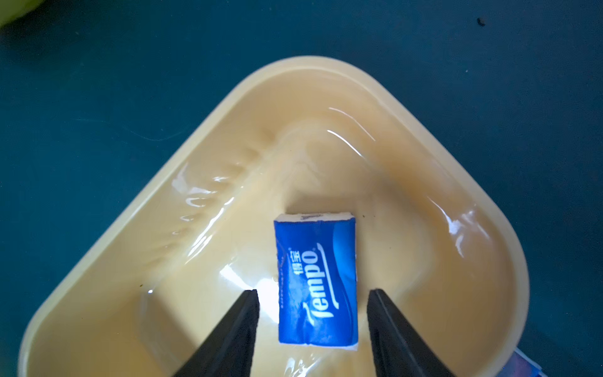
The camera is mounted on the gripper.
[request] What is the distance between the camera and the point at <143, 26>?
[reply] 182 mm
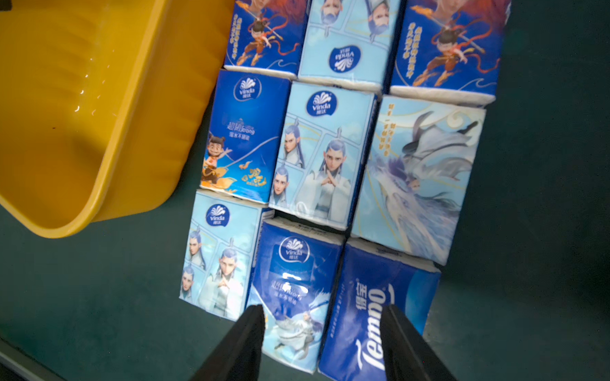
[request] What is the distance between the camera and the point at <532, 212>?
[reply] 126 mm
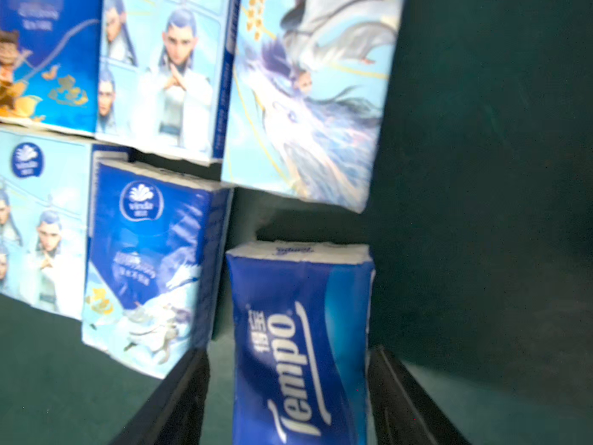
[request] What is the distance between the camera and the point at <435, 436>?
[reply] 65 mm
